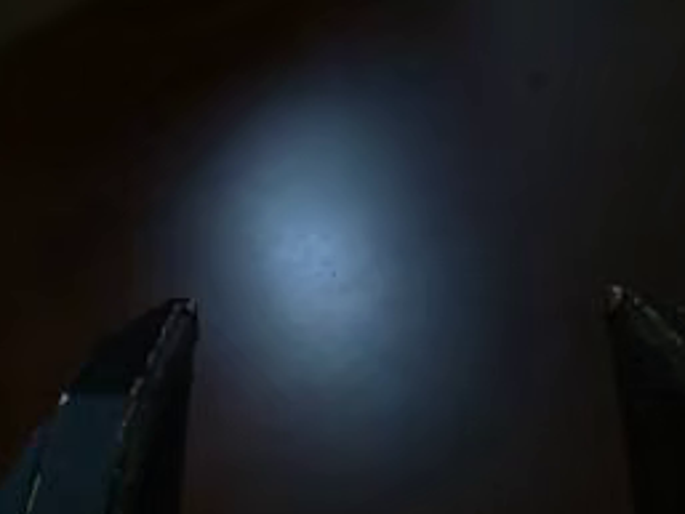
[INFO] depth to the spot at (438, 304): 362 mm
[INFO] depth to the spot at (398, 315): 362 mm
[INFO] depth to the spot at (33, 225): 439 mm
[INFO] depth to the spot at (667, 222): 366 mm
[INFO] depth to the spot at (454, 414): 327 mm
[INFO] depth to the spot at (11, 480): 81 mm
